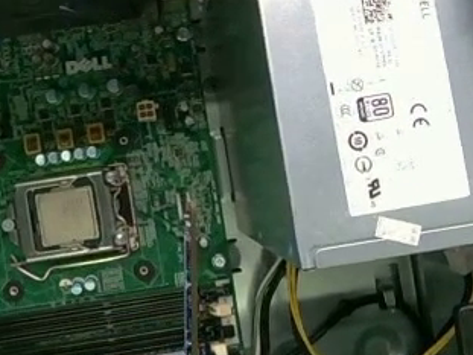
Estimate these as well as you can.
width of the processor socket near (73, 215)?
The processor socket near (73, 215) measures 6.4 centimetres across.

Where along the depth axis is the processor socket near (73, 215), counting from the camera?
In camera coordinates, the processor socket near (73, 215) has a depth of 33.7 centimetres.

